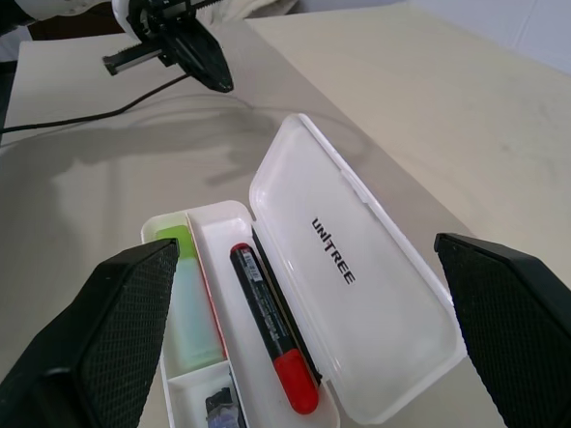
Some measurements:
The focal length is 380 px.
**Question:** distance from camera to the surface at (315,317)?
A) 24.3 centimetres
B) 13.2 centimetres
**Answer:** A

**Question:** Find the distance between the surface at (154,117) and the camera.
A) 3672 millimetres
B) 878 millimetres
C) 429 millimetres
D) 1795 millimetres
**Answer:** C

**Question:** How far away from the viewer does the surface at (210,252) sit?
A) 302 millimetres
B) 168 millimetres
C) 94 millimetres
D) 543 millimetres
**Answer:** A

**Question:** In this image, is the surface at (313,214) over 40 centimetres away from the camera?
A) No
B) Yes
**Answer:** A

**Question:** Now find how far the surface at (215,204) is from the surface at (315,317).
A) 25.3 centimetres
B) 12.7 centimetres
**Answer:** B

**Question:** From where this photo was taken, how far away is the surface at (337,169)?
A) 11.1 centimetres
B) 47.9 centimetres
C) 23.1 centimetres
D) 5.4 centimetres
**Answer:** C

